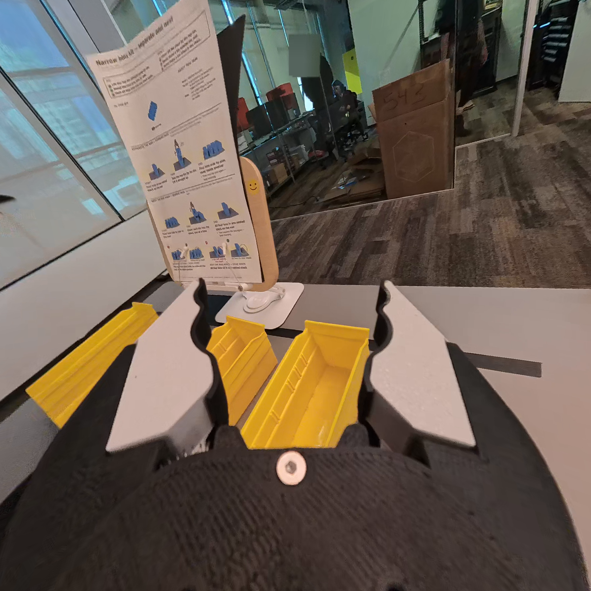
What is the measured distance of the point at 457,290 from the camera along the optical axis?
47.7 centimetres

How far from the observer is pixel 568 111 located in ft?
8.962

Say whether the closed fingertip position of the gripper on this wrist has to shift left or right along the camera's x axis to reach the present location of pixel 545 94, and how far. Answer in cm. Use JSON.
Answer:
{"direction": "right", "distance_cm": 344.6}

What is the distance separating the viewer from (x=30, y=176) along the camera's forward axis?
2.279m

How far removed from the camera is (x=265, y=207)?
41.5cm

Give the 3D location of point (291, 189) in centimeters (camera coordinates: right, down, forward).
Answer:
(-7.4, -187.2, 438.9)

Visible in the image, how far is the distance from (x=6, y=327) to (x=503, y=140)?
17.055ft

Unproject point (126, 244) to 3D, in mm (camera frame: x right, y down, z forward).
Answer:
(-1959, -594, 2872)

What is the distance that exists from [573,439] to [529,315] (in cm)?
18.5

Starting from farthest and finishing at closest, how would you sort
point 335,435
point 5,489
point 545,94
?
1. point 545,94
2. point 5,489
3. point 335,435

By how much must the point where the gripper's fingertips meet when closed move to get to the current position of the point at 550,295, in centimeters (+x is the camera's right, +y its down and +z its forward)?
(41.6, 1.3, 25.0)

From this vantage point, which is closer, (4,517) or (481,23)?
(4,517)

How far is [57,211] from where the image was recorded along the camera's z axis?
2433 mm

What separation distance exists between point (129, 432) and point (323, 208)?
3281mm

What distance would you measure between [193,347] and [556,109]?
15.432 ft

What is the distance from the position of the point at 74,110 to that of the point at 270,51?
4.269m

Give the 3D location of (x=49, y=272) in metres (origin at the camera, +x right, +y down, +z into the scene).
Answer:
(-2.325, -0.220, 2.346)

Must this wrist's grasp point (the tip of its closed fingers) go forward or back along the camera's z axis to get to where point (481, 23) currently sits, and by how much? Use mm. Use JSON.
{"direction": "forward", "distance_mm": 3700}

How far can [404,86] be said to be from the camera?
6.449 feet

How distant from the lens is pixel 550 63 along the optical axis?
3.370m

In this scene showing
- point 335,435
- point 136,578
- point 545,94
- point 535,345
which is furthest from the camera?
point 545,94

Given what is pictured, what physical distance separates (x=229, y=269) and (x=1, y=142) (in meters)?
3.153

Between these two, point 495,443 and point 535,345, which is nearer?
point 495,443

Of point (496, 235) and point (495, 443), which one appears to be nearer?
point (495, 443)

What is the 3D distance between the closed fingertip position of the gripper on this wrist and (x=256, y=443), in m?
0.254

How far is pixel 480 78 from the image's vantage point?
4.438 meters

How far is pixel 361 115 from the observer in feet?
16.186
